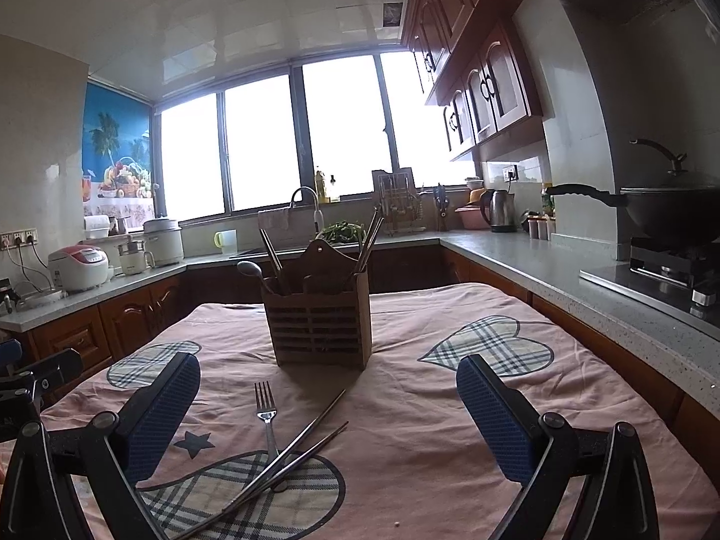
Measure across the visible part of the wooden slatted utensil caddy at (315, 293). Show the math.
True span ≈ 18.9 cm
Edge pixels: (312, 241), (319, 363)
Span in pixels = √((319 - 312)² + (363 - 241)²) = 122 px
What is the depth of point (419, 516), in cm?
16.5
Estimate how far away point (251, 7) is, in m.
1.323
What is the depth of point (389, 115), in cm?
211.6
